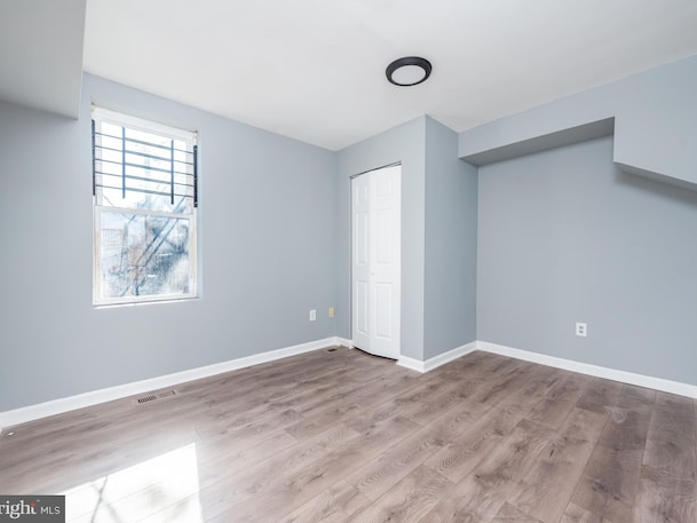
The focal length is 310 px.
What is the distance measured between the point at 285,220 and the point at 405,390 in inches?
84.1

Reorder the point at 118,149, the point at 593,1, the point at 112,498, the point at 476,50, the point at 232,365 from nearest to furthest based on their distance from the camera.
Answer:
1. the point at 112,498
2. the point at 593,1
3. the point at 476,50
4. the point at 118,149
5. the point at 232,365

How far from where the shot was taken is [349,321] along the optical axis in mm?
3832

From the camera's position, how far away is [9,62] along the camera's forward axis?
161 centimetres

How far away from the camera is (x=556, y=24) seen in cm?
183

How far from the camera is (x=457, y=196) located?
341cm

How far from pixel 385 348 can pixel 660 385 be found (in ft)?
7.63

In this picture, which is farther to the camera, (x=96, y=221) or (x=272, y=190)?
(x=272, y=190)

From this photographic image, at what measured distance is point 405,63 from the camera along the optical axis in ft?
7.02

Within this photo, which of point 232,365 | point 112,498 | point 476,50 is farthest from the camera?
point 232,365

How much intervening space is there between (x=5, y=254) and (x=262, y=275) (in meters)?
1.85

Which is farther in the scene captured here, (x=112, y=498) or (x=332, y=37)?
(x=332, y=37)

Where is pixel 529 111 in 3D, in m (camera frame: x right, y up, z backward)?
(1.68, 1.39, -2.88)

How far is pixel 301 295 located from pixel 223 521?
244 centimetres

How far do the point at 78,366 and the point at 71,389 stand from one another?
16 cm

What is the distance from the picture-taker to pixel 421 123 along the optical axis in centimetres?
301

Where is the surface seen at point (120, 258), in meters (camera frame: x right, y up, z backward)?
(-1.87, 0.03, -2.51)

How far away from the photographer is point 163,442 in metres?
1.84

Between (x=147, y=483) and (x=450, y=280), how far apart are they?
9.58 ft

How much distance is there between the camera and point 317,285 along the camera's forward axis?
380 cm

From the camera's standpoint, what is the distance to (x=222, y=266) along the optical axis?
2.98 m

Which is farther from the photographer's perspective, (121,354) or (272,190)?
(272,190)

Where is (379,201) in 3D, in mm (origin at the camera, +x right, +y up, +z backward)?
(346, 672, -3489)
